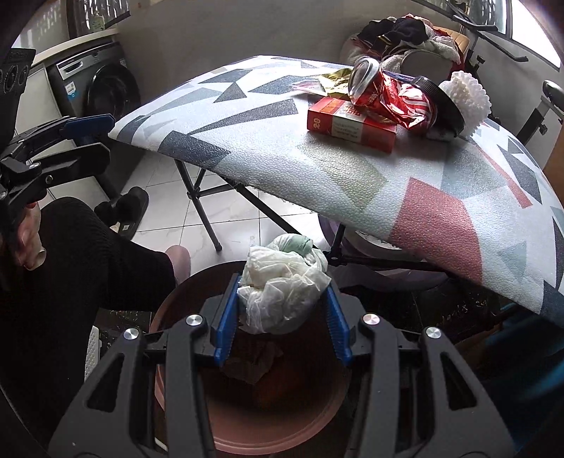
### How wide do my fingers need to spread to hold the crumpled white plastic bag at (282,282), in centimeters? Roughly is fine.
5

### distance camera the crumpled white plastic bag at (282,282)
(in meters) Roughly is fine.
0.10

